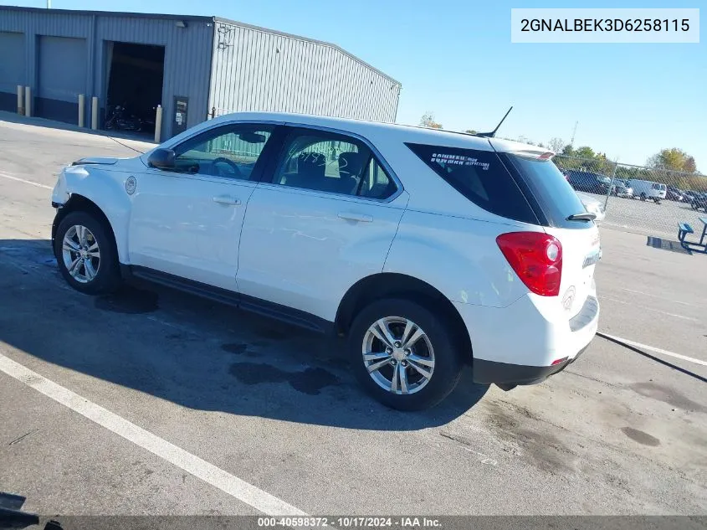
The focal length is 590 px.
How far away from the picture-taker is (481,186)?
3.82 m

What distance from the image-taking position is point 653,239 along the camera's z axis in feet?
56.6

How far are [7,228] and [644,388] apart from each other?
7.65 meters

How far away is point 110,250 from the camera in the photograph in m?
5.34

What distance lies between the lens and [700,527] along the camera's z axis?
3199 millimetres

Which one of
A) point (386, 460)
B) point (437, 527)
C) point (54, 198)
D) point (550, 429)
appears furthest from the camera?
point (54, 198)

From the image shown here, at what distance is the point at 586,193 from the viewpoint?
23406 mm

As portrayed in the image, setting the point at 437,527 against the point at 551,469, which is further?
the point at 551,469

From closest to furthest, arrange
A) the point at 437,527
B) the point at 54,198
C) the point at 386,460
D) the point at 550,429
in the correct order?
1. the point at 437,527
2. the point at 386,460
3. the point at 550,429
4. the point at 54,198

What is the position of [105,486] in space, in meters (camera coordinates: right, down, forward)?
(-1.22, 1.09, 2.93)

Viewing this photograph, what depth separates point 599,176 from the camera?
75.2 feet

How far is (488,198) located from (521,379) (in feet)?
3.79

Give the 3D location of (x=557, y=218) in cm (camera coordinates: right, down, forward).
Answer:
(129, -29, 376)

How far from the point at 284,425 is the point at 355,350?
0.77 m

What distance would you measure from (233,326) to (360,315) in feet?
5.26

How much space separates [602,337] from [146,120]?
31.7m

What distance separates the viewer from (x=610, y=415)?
14.7 ft

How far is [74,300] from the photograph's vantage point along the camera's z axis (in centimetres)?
541

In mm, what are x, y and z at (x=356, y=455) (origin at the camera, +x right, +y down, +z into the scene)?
(20, 1119, 3502)

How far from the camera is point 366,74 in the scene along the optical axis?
36.7m

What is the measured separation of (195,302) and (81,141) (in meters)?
19.9

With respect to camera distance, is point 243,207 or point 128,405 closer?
point 128,405
